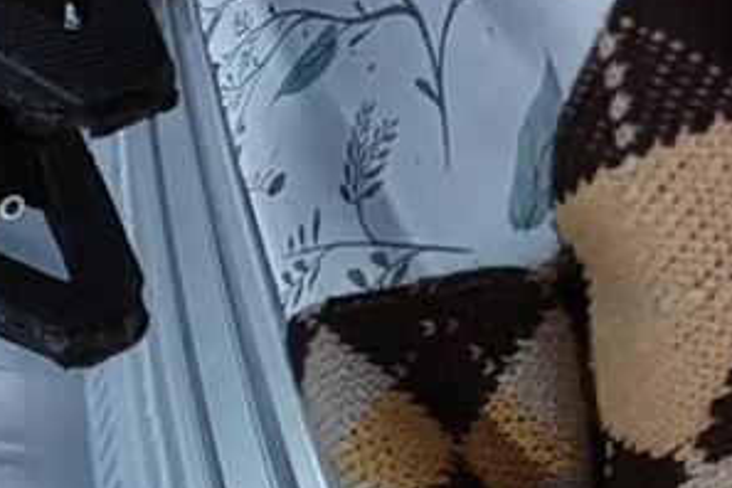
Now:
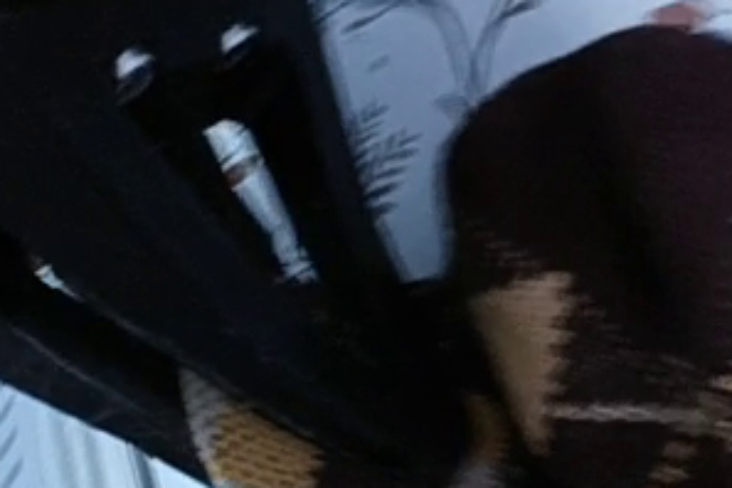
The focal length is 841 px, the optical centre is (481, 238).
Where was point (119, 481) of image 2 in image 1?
[192, 478]
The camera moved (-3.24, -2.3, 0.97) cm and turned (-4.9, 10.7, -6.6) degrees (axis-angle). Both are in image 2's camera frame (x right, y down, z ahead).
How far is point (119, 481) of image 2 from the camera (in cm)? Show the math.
Same point in image 1: (192, 478)
Lens distortion: too large to triangulate
Depth ≈ 18.1 cm
